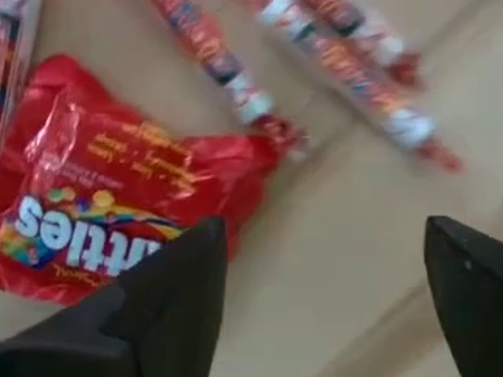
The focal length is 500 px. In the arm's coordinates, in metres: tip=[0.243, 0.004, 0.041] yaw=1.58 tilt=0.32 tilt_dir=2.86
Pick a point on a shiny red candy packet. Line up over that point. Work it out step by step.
Shiny red candy packet: pixel (100, 188)
Spot straight below the gripper: (299, 201)
Error right in the image ≈ -0.057 m
Error up in the image ≈ 0.008 m
Image right, in the arm's axes = (cos(yaw), sin(yaw)) = (cos(1.58), sin(1.58)) = (-0.009, 1.000)
Image up, in the arm's axes = (-sin(yaw), cos(yaw)) = (-1.000, -0.009)
Move = error right × image right + error up × image up = -0.057 × (-0.009, 1.000) + 0.008 × (-1.000, -0.009) = (-0.007, -0.057) m
Goal = tip + move = (0.243, 0.004) + (-0.007, -0.057) = (0.236, -0.053) m
Length of the move = √((-0.007)² + (-0.057)²) = 0.057 m
Lined up before the move (within 0.02 m)? 0.057 ≥ 0.02, so no
